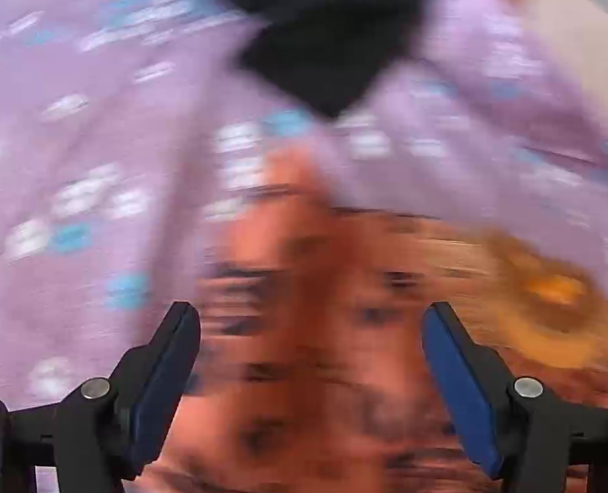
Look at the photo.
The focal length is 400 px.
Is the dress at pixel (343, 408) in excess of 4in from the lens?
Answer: Yep
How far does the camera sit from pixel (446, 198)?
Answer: About 12.8in
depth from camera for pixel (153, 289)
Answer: About 8.2in
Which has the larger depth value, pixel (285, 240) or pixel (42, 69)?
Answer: Pixel (42, 69)
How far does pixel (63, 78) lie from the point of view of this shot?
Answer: About 10.3in
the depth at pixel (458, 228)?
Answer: About 11.3in
